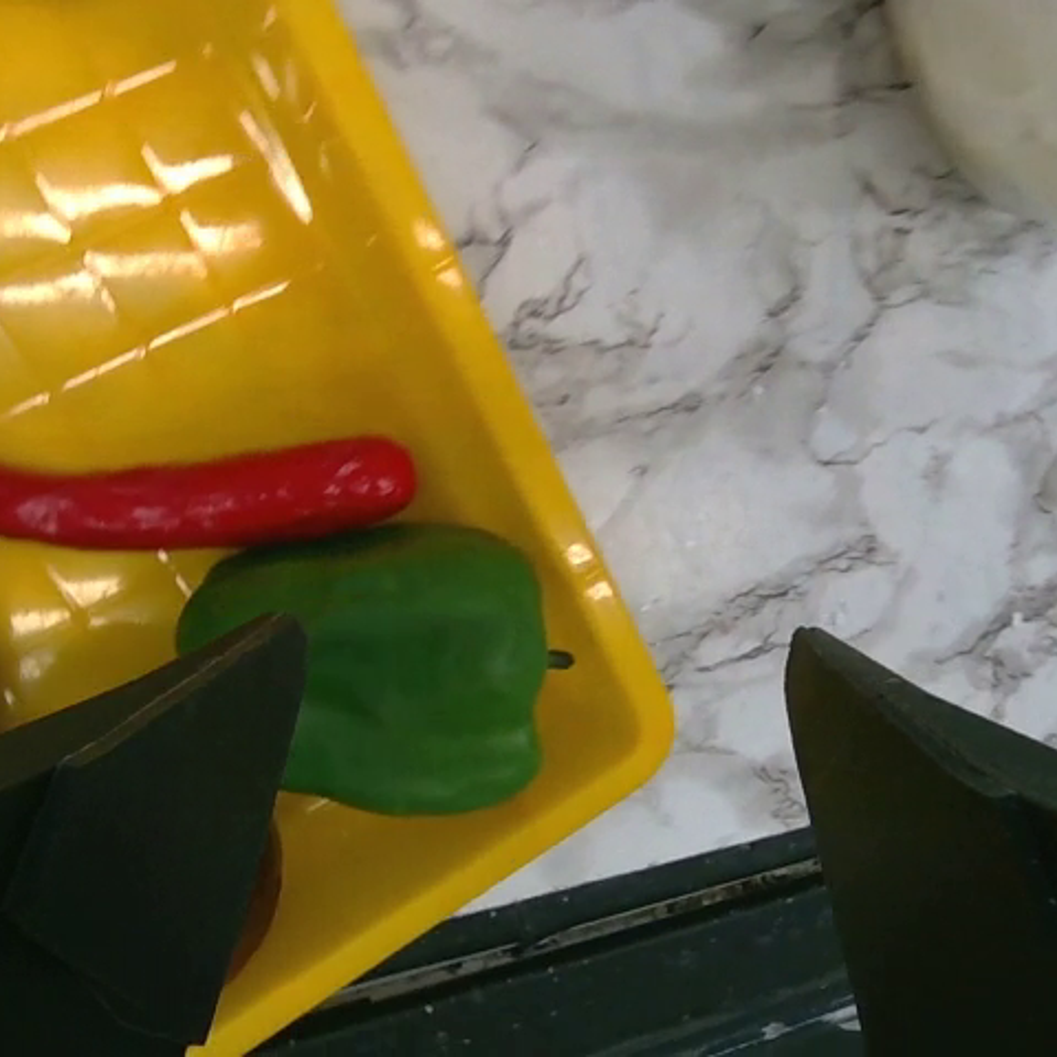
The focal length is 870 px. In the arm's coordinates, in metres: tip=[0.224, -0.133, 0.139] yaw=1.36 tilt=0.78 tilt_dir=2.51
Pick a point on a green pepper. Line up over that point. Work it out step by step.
Green pepper: pixel (419, 615)
Where the gripper would land: (454, 580)
Gap right in the picture: about -0.009 m
Gap up in the picture: about -0.007 m
Picture right, in the arm's axes = (cos(yaw), sin(yaw)) = (cos(1.36), sin(1.36)) = (0.209, 0.978)
Picture up, in the arm's axes = (-sin(yaw), cos(yaw)) = (-0.978, 0.209)
Move = gap right * picture right + gap up * picture up = -0.009 * (0.209, 0.978) + (-0.007) * (-0.978, 0.209) = (0.005, -0.010) m
New position = tip + move = (0.224, -0.133) + (0.005, -0.010) = (0.229, -0.143) m
Distance to move = sqrt(0.005^2 + (-0.010)^2) = 0.011 m
Lined up before the move (within 0.02 m)? 0.011 < 0.02, so yes
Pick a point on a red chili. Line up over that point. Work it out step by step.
Red chili: pixel (315, 489)
Where the gripper would land: (454, 580)
Gap right in the picture: about -0.028 m
Gap up in the picture: about 0.019 m
Picture right, in the arm's axes = (cos(yaw), sin(yaw)) = (cos(1.36), sin(1.36)) = (0.209, 0.978)
Picture up, in the arm's axes = (-sin(yaw), cos(yaw)) = (-0.978, 0.209)
Move = gap right * picture right + gap up * picture up = -0.028 * (0.209, 0.978) + 0.019 * (-0.978, 0.209) = (-0.024, -0.023) m
New position = tip + move = (0.224, -0.133) + (-0.024, -0.023) = (0.200, -0.156) m
Distance to move = sqrt((-0.024)^2 + (-0.023)^2) = 0.033 m
Lined up before the move (within 0.02 m)? 0.033 >= 0.02, so no
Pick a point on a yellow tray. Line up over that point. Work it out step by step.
Yellow tray: pixel (155, 241)
Where the gripper would land: (454, 580)
Gap right in the picture: about -0.062 m
Gap up in the picture: about 0.083 m
Picture right, in the arm's axes = (cos(yaw), sin(yaw)) = (cos(1.36), sin(1.36)) = (0.209, 0.978)
Picture up, in the arm's axes = (-sin(yaw), cos(yaw)) = (-0.978, 0.209)
Move = gap right * picture right + gap up * picture up = -0.062 * (0.209, 0.978) + 0.083 * (-0.978, 0.209) = (-0.094, -0.043) m
New position = tip + move = (0.224, -0.133) + (-0.094, -0.043) = (0.130, -0.176) m
Distance to move = sqrt((-0.094)^2 + (-0.043)^2) = 0.103 m
Lined up before the move (within 0.02 m)? 0.103 >= 0.02, so no
